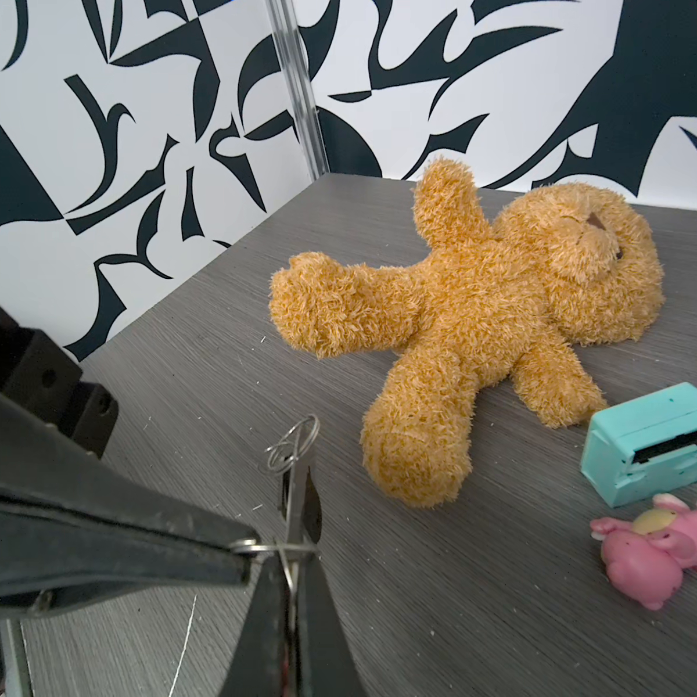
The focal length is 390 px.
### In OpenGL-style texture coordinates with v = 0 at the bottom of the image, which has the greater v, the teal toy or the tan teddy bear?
the tan teddy bear

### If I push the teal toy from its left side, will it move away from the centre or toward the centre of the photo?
away from the centre

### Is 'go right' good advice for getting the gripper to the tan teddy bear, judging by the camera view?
yes

